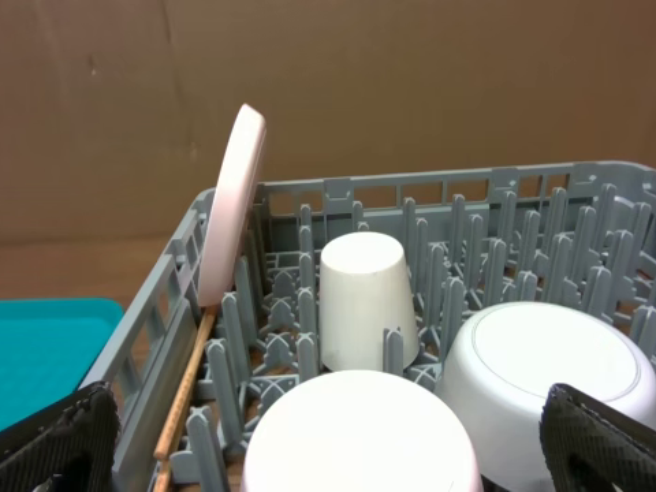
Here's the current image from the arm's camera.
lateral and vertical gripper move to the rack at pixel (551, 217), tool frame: Right by 9 in; down by 4 in.
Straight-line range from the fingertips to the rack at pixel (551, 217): 17 in.
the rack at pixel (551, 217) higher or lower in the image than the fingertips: Higher.
